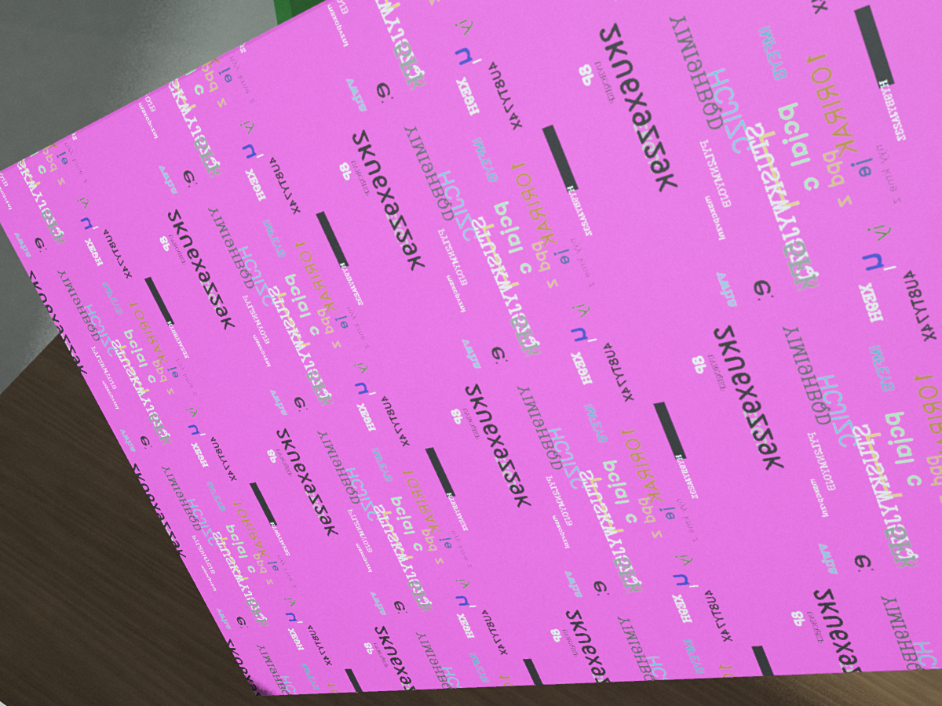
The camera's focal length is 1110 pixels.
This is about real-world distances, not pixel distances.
The direct distance between the spot at 332,303 and the spot at 426,10 works out to 8 centimeters.
Relative to the camera, the spot at 645,23 sits at a depth of 22 centimeters.
Along the camera's viewing axis, the spot at 426,10 is 24 centimeters out.
Of the spot at 470,81 and the spot at 351,697, the lower depth value goes to the spot at 470,81.
The spot at 332,303 is at a depth of 28 centimeters.
Along the camera's viewing axis, the spot at 439,663 is 32 centimeters out.
